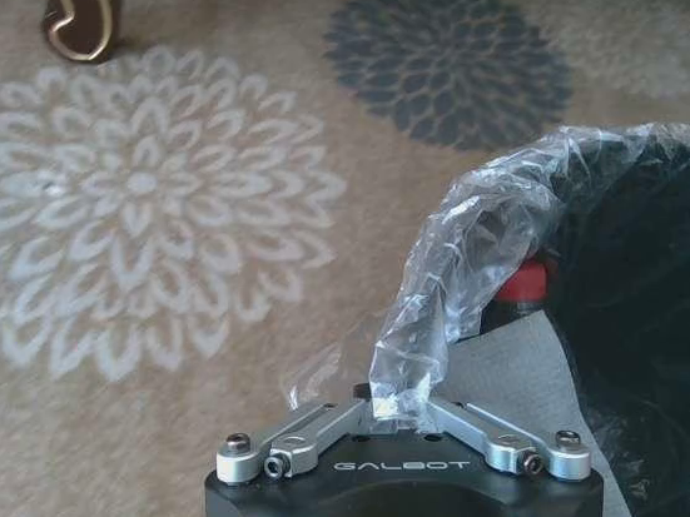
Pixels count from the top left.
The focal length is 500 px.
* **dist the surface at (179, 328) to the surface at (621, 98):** 710 millimeters
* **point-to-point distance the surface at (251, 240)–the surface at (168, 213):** 95 millimeters
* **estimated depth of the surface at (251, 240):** 541 millimeters
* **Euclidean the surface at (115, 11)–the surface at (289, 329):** 429 millimeters
